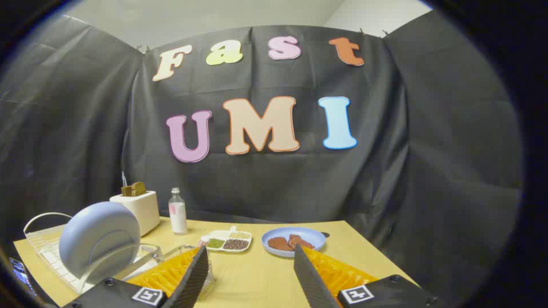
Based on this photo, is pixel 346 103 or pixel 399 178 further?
pixel 346 103

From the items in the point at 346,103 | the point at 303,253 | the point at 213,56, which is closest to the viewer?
the point at 303,253

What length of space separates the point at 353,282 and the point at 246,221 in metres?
0.911

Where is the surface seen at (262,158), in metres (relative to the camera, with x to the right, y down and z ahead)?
(-0.057, 0.025, 0.913)

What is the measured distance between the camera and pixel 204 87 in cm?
96.7

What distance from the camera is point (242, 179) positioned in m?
0.918

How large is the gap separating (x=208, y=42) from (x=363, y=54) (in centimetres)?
101.1

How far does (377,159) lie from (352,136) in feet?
0.589

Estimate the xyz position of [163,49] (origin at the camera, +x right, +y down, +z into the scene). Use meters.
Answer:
(-0.793, -0.965, 1.017)

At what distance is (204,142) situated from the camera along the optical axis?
94.0cm

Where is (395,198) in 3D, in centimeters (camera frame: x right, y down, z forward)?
(62.0, 23.1, 77.6)

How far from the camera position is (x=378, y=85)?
33.71 inches

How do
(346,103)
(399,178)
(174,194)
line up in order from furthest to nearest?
1. (346,103)
2. (399,178)
3. (174,194)

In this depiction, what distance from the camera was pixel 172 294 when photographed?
5.5cm

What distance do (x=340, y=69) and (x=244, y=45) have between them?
60.5cm

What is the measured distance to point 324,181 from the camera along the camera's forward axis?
33.78 inches

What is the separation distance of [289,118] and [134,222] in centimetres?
82.0

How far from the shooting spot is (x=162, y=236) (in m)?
0.530

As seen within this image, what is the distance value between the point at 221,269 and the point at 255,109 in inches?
32.37

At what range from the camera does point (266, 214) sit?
89.8 cm

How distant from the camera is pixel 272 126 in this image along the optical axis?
0.919 meters

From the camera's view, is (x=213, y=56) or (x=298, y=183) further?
(x=213, y=56)
